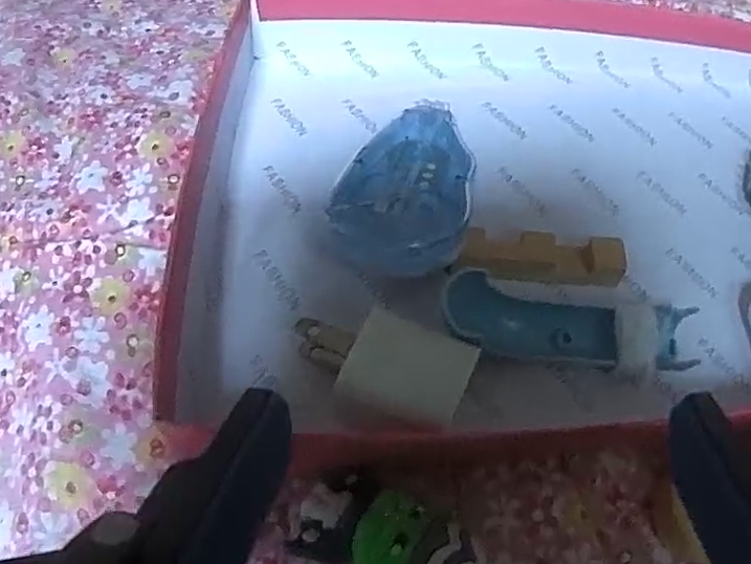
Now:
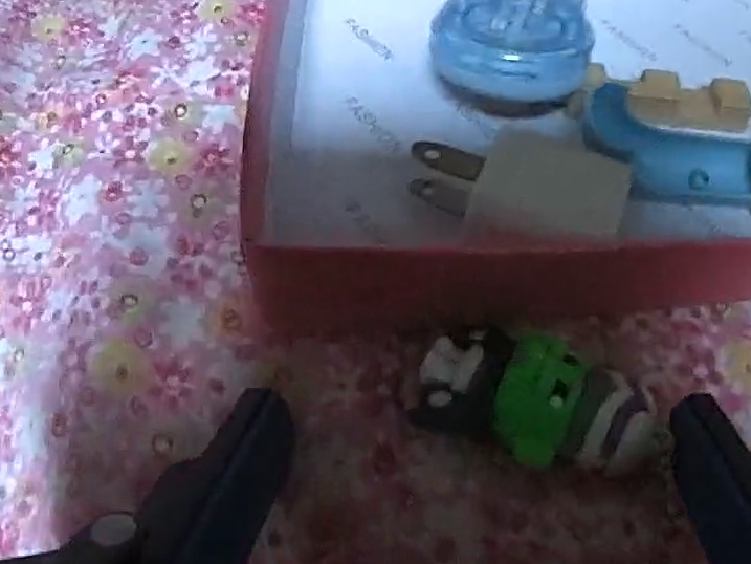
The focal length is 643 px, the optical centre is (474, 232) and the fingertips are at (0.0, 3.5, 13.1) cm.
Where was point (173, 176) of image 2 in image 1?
[112, 314]
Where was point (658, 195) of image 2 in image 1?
[516, 358]
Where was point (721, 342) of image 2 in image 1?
[561, 490]
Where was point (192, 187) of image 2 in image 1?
[128, 326]
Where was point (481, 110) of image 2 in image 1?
[373, 269]
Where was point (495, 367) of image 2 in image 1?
[358, 511]
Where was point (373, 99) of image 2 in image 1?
[280, 254]
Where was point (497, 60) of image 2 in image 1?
[375, 243]
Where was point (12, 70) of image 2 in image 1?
out of view
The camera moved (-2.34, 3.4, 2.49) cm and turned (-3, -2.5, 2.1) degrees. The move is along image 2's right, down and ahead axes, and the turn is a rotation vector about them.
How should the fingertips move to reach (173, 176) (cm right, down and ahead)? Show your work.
Match in image 1: (112, 314)
Lens distortion: too large to triangulate
Estimated depth ≈ 15.1 cm
Right of the camera ≈ -7.7 cm
Down from the camera ≈ -1.4 cm
Offset = (right, down, depth) - fingertips = (-7.7, -1.4, 15.1) - (0.0, 3.5, 13.1) = (-7.7, -4.9, 2.0) cm
Between the fingers? no
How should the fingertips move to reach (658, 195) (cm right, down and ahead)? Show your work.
Match in image 1: (516, 358)
Lens distortion: small
Corrected for the turn = (516, 358) rotated by (3, 2.5, -2.1) degrees = (548, 322)
Parallax in y = 322 - 195 = 127 px
Pixels from centre = 322 - 232 = 90 px
Depth = (focal length × move down - pixels from centre × move ahead) / parallax = (643 × 3.4 - 90 × 2.49) / 127 = (2186.2 - 224.1) / 127 = 1962.1 / 127 = 15.4 cm
Right of the camera ≈ 4.6 cm
Down from the camera ≈ -0.9 cm
Offset = (right, down, depth) - fingertips = (4.6, -0.9, 15.4) - (0.0, 3.5, 13.1) = (4.6, -4.4, 2.3) cm
Between the fingers? no
